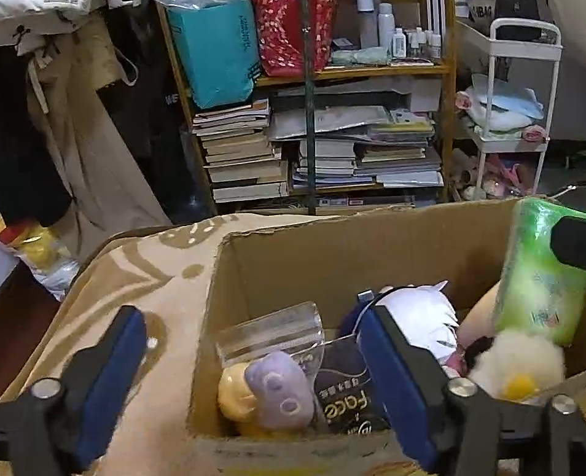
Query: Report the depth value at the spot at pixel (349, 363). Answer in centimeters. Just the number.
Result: 19.5
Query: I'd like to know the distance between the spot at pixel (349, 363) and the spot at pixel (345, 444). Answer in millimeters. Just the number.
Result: 66
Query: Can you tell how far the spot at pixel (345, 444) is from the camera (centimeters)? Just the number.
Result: 13.1
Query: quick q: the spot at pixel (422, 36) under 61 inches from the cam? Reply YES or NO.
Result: YES
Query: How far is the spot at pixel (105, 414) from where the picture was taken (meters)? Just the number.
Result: 0.074
